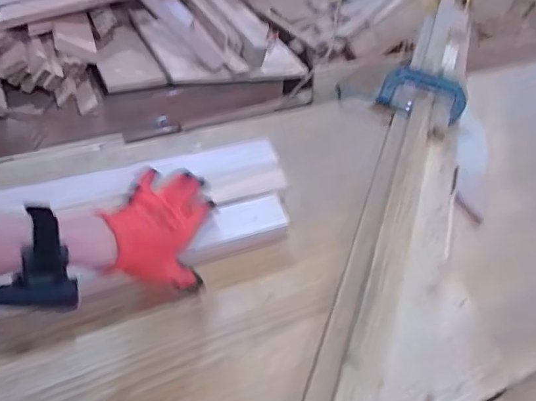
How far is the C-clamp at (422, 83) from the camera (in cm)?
82.8
